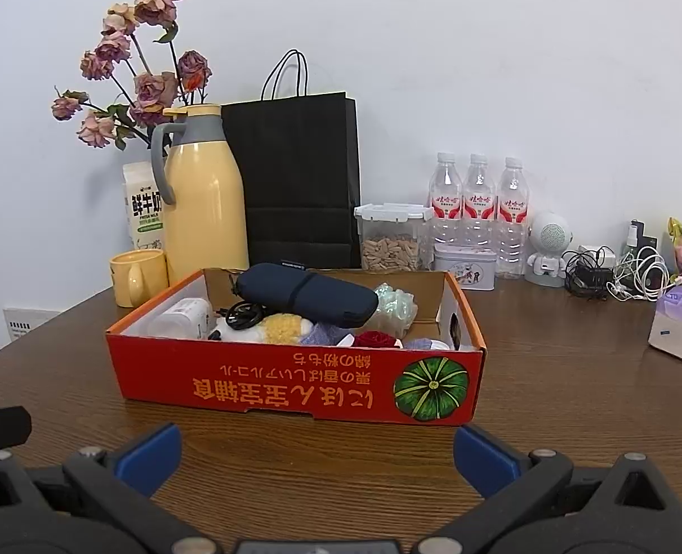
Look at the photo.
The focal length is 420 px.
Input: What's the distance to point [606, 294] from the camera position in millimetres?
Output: 658 millimeters
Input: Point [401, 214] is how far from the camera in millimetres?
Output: 662 millimeters
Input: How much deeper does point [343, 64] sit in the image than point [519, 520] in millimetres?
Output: 684 millimeters
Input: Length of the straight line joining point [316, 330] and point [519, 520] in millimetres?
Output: 336 millimeters
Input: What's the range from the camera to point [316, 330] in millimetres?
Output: 392 millimeters
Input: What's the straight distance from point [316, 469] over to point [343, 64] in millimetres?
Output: 726 millimeters
